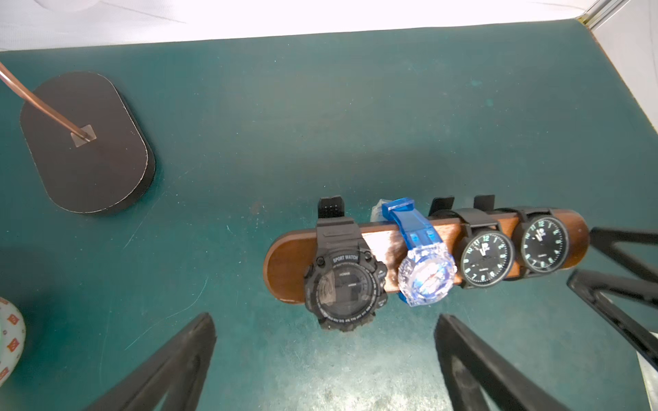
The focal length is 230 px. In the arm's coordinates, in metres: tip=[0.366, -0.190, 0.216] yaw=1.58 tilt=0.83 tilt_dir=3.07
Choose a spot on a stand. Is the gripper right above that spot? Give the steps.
Stand: pixel (288, 261)
Spot straight below the gripper: (319, 317)
Error right in the picture ≈ -0.021 m
Error up in the picture ≈ 0.030 m
Picture right, in the arm's axes = (cos(yaw), sin(yaw)) = (cos(1.58), sin(1.58)) = (-0.009, 1.000)
Picture up, in the arm's axes = (-sin(yaw), cos(yaw)) = (-1.000, -0.009)
Move = error right × picture right + error up × picture up = -0.021 × (-0.009, 1.000) + 0.030 × (-1.000, -0.009) = (-0.030, -0.021) m
New position = tip + move = (0.366, -0.190) + (-0.030, -0.021) = (0.336, -0.211) m
Length of the move = √((-0.030)² + (-0.021)²) = 0.037 m
Lined up (within 0.02 m)? 0.037 ≥ 0.02, so no
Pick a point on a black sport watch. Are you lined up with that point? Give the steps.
Black sport watch: pixel (345, 284)
Spot straight below the gripper: (319, 317)
Error right in the picture ≈ 0.014 m
Error up in the picture ≈ 0.017 m
Picture right, in the arm's axes = (cos(yaw), sin(yaw)) = (cos(1.58), sin(1.58)) = (-0.009, 1.000)
Picture up, in the arm's axes = (-sin(yaw), cos(yaw)) = (-1.000, -0.009)
Move = error right × picture right + error up × picture up = 0.014 × (-0.009, 1.000) + 0.017 × (-1.000, -0.009) = (-0.017, 0.014) m
New position = tip + move = (0.366, -0.190) + (-0.017, 0.014) = (0.349, -0.176) m
Length of the move = √((-0.017)² + 0.014²) = 0.022 m
Lined up (within 0.02 m)? 0.022 ≥ 0.02, so no
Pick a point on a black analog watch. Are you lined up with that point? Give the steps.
Black analog watch: pixel (486, 259)
Spot straight below the gripper: (319, 317)
Error right in the picture ≈ 0.113 m
Error up in the picture ≈ 0.032 m
Picture right, in the arm's axes = (cos(yaw), sin(yaw)) = (cos(1.58), sin(1.58)) = (-0.009, 1.000)
Picture up, in the arm's axes = (-sin(yaw), cos(yaw)) = (-1.000, -0.009)
Move = error right × picture right + error up × picture up = 0.113 × (-0.009, 1.000) + 0.032 × (-1.000, -0.009) = (-0.033, 0.113) m
New position = tip + move = (0.366, -0.190) + (-0.033, 0.113) = (0.333, -0.077) m
Length of the move = √((-0.033)² + 0.113²) = 0.118 m
Lined up (within 0.02 m)? 0.118 ≥ 0.02, so no
